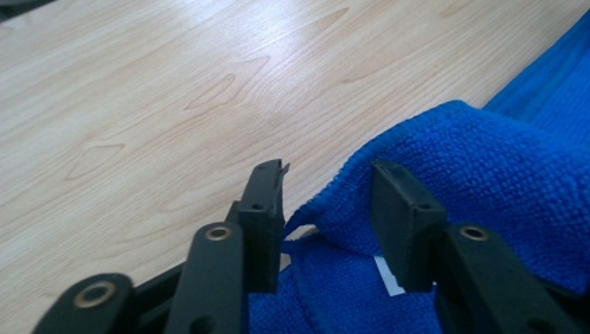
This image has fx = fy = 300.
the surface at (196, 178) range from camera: 146 millimeters
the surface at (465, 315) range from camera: 61 millimeters
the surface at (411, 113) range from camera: 156 millimeters
